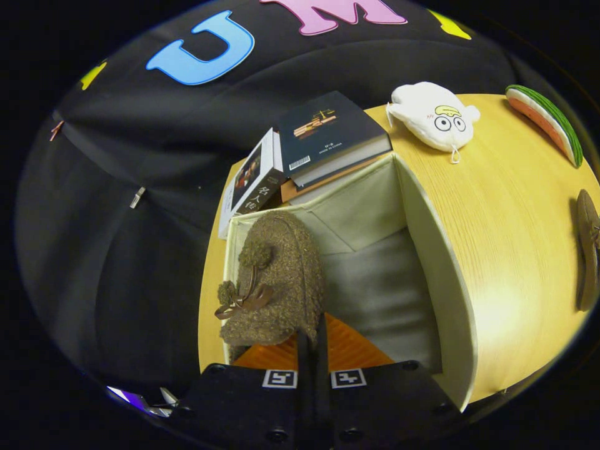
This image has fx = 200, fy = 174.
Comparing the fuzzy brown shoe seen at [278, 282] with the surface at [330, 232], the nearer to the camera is the fuzzy brown shoe seen at [278, 282].
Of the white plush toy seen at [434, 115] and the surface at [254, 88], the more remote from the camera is the surface at [254, 88].
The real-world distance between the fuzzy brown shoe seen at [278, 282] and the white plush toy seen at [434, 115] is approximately 37.7 centimetres.
